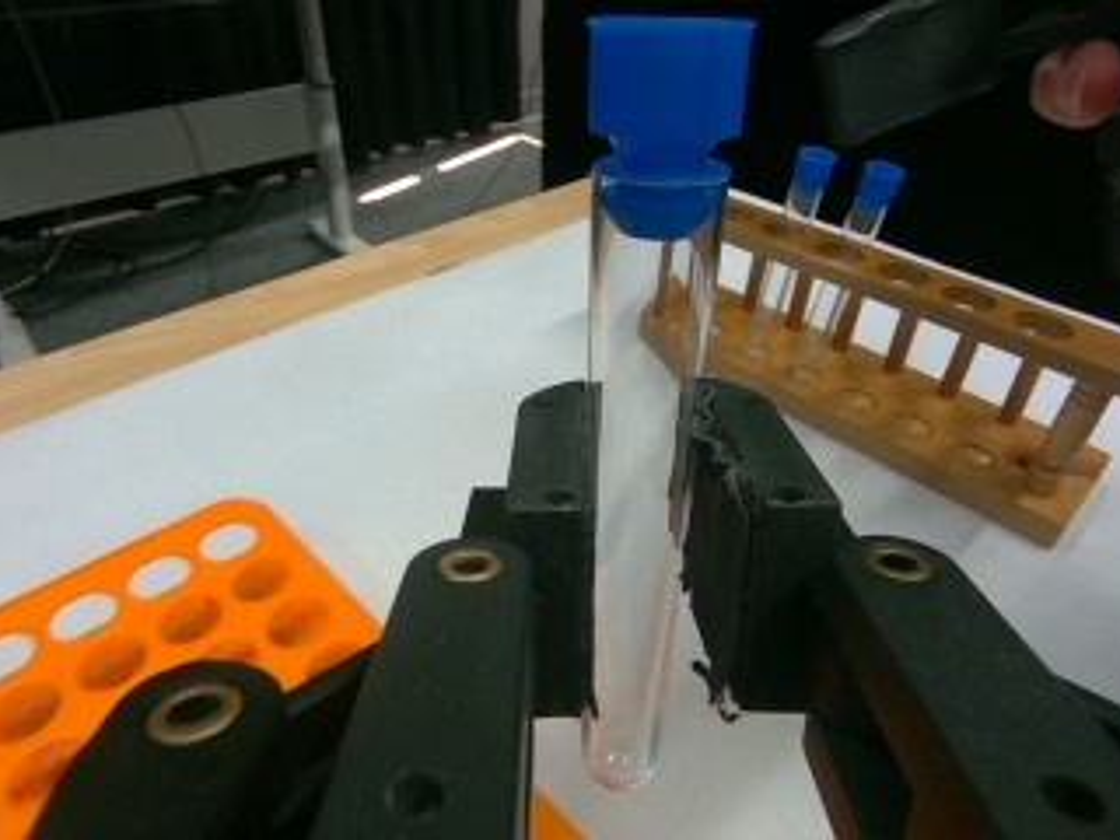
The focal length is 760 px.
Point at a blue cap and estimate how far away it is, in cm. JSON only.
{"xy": [666, 71], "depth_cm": 6.0}
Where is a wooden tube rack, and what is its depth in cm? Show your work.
Pixel: (1016, 467)
Edges: (883, 461), (953, 274)
Apparent size = √((953 - 883)² + (461 - 274)²) = 200 px
Real size ≈ 9.0 cm
Distance = focal length × real size / apparent size = 760 × 9.0 / 200 = 34.2 cm
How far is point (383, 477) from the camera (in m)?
0.345
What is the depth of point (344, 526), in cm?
32.1
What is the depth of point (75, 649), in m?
0.214
